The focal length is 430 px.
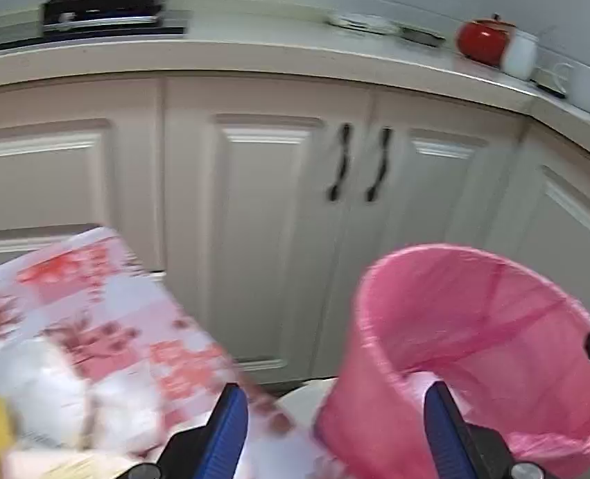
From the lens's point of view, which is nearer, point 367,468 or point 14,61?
point 367,468

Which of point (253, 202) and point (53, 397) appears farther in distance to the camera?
point (253, 202)

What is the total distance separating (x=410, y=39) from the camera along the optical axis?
3.332 feet

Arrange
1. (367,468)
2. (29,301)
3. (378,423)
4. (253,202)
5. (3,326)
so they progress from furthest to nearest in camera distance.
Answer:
(253,202)
(29,301)
(3,326)
(367,468)
(378,423)

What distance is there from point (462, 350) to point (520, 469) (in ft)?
1.32

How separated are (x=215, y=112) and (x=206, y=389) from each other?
1.262 ft

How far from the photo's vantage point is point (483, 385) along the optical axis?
17.39 inches

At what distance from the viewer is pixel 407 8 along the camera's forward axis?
105.3 centimetres

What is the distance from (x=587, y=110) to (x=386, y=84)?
44.3 cm

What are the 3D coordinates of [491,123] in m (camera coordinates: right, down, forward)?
(0.324, -0.205, 0.651)

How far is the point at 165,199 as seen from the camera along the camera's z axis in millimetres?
617

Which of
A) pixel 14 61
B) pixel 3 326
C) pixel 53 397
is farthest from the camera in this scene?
pixel 14 61

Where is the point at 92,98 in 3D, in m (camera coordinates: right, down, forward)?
(-0.269, -0.191, 0.500)

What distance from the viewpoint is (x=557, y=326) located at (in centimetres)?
35.4

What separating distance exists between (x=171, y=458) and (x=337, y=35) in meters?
0.80

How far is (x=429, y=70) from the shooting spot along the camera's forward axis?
55.5 cm

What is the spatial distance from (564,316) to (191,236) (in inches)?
20.93

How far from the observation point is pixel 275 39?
0.54 meters

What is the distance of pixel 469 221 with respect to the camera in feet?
2.52

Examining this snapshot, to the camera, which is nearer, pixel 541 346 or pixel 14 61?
pixel 541 346

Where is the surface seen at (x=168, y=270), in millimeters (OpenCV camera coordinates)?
(-210, 47, 689)

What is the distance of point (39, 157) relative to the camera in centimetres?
52.3

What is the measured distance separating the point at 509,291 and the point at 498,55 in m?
0.72
